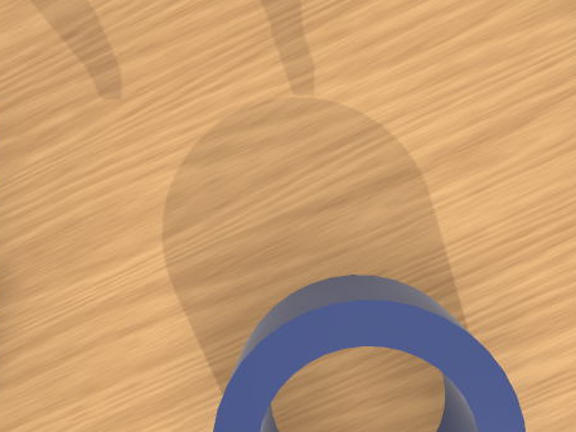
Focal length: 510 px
camera range to pixel 373,95 = 21.2 centimeters
pixel 88,115 observed depth = 21.9 centimeters
measured depth of pixel 332,68 = 21.2 centimeters
